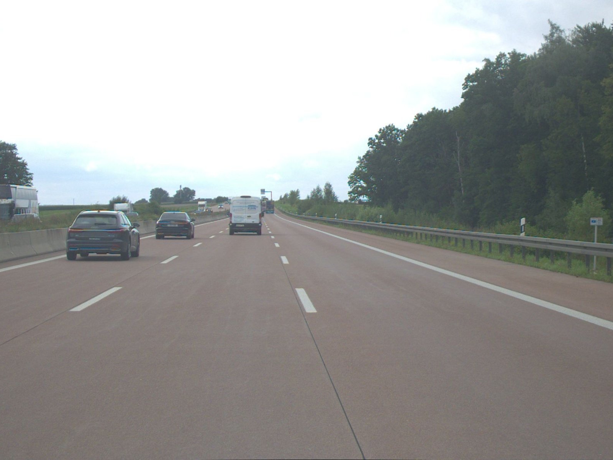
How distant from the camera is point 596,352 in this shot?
14378 millimetres

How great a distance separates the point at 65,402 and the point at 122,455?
2248 millimetres

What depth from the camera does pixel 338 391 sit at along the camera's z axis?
36.4 ft

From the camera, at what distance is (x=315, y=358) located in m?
13.6

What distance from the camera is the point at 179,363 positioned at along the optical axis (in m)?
13.0

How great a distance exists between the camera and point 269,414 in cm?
975

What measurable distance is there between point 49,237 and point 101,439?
36.6 m

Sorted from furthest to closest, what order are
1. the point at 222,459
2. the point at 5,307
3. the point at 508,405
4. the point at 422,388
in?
the point at 5,307, the point at 422,388, the point at 508,405, the point at 222,459

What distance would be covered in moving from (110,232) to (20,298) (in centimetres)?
1412

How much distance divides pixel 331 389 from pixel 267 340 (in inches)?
161

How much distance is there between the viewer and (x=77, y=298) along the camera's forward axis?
73.7 feet

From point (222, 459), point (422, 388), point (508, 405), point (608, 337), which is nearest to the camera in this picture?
point (222, 459)

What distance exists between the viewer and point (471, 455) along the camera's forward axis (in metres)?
8.23

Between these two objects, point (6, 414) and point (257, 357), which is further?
point (257, 357)

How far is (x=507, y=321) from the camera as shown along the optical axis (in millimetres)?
18275

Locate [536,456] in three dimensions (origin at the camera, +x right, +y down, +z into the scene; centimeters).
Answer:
(143, 140, 818)

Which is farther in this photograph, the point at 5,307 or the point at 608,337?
the point at 5,307

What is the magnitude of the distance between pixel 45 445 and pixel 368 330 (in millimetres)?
8586

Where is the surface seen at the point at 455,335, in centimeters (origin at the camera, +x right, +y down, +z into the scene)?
(183, 129, 1617)

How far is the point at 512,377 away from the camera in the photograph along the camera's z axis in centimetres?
1216

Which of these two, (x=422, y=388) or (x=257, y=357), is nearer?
(x=422, y=388)

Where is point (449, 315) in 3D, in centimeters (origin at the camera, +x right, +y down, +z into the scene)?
(208, 123, 1912)

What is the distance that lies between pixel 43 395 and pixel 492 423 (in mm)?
3722
